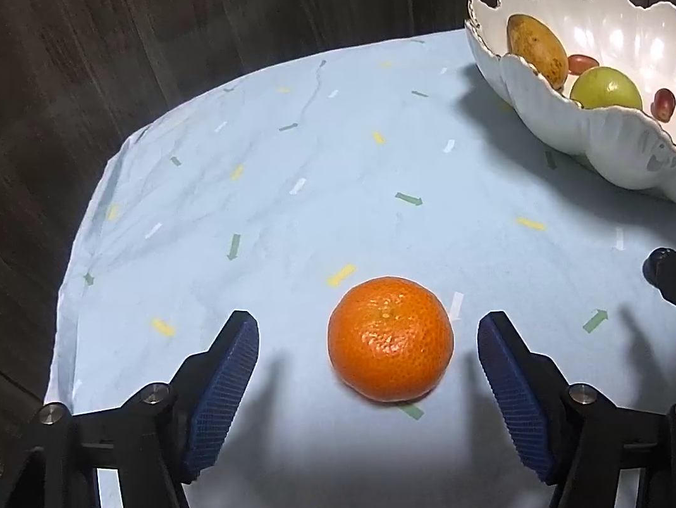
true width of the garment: no garment in view
estimated width of the mandarin: 4.4 cm
